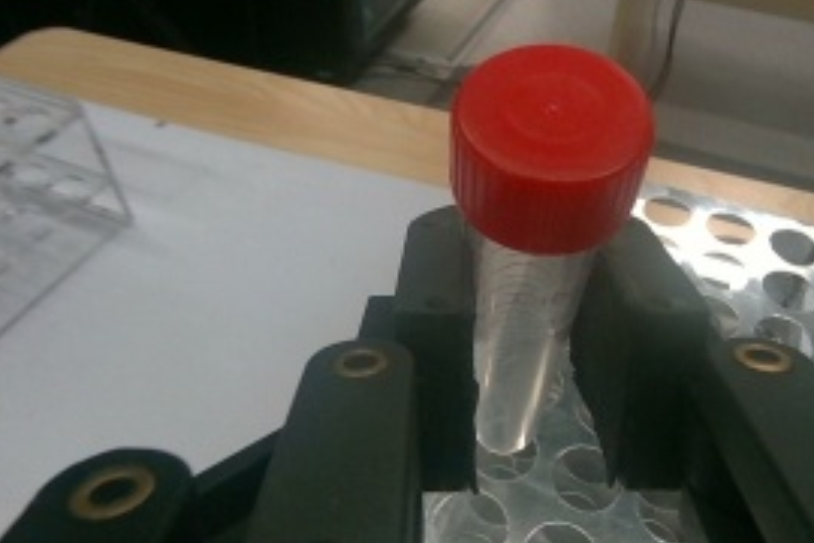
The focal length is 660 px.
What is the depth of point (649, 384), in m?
0.078
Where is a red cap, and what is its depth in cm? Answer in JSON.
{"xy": [553, 116], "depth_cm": 5.8}
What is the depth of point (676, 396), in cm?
7.9
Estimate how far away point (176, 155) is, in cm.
38.3
